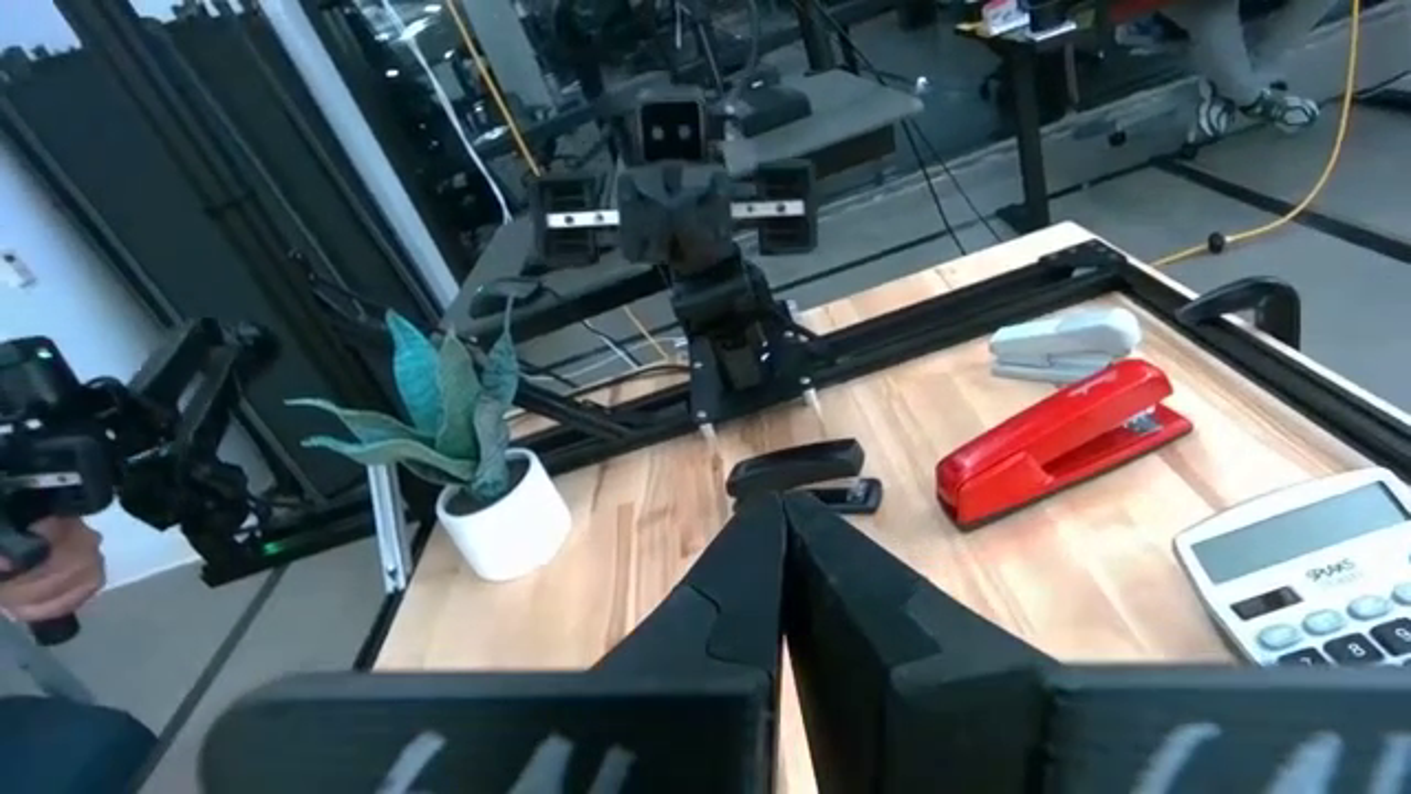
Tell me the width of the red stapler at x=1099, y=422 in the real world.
6.0 cm
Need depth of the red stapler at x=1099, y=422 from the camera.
47.6 cm
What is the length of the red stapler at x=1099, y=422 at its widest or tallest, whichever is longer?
17.0 cm
